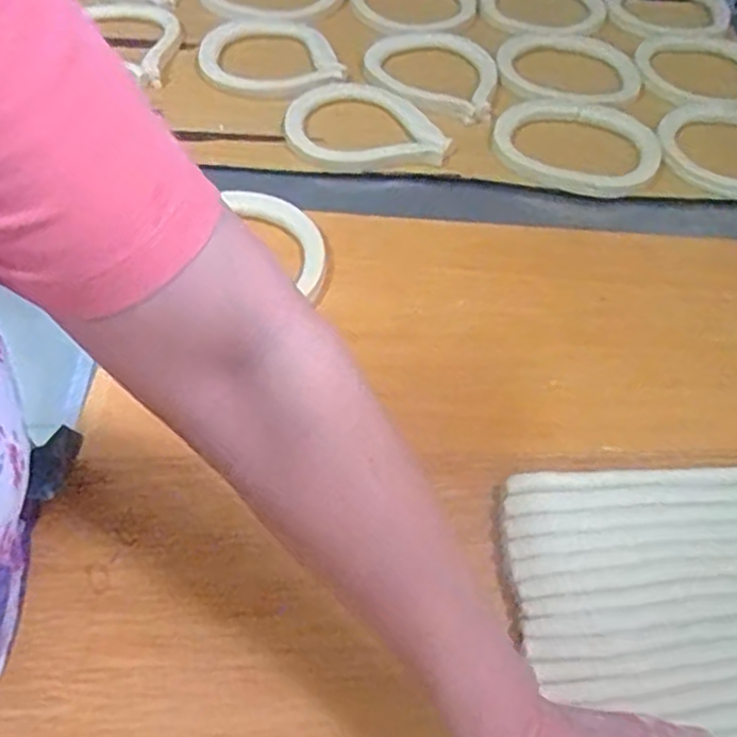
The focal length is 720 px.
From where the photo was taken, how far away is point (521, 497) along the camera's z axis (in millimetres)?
489

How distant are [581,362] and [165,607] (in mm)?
380

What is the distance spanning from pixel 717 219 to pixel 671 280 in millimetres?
143

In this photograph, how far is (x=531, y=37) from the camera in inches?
37.87

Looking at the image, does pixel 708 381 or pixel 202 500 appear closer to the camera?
pixel 202 500

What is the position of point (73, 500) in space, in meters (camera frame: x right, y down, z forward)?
(-0.196, 0.088, 0.490)

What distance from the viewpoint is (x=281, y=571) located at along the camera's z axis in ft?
1.537

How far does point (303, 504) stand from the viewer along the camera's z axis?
307 millimetres

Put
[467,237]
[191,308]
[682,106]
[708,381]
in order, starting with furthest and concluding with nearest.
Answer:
[682,106], [467,237], [708,381], [191,308]

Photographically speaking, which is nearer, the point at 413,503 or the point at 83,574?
the point at 413,503

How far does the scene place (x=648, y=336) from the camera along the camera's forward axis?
0.636m

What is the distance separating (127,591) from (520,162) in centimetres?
55.2

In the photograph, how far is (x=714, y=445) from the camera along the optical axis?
1.857ft

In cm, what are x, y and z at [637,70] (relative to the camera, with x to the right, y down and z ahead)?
(33.7, -37.3, 89.7)

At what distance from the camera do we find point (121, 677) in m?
0.432

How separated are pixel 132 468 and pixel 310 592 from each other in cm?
15.5

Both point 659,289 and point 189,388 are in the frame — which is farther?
point 659,289

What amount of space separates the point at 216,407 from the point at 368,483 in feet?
0.229

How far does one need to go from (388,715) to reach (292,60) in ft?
2.451

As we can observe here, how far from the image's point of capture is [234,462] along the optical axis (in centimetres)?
30.3

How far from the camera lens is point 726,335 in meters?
0.648

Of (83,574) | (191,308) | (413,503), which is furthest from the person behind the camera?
(83,574)

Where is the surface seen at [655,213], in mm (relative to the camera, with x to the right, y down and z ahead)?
(304, -164, 758)
